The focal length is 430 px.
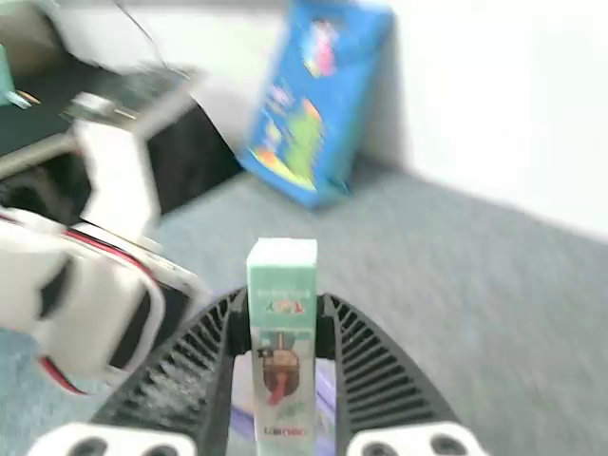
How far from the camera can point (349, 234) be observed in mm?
556

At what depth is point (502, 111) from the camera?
48.6 centimetres

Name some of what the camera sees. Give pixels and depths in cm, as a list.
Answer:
- small green block [282, 361]: 12.5 cm

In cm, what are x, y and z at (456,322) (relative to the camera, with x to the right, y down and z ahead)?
(13.7, 9.0, 41.1)

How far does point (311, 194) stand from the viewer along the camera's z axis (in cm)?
61.5

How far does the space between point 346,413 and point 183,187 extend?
918 mm

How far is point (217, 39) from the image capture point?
0.895 metres

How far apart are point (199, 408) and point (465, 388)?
326 millimetres

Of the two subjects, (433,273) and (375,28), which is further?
(375,28)

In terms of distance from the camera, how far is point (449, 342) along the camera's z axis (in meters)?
0.394

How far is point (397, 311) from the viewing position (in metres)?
0.436

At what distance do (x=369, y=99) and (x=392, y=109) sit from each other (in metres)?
0.038

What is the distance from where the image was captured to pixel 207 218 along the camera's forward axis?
2.177ft

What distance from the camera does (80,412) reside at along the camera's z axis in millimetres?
413

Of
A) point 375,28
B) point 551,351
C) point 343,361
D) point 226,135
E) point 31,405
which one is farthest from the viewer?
point 226,135

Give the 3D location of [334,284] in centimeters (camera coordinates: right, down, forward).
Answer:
(2.5, 6.3, 48.5)

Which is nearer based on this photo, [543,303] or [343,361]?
[343,361]

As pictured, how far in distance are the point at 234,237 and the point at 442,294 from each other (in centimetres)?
29.9
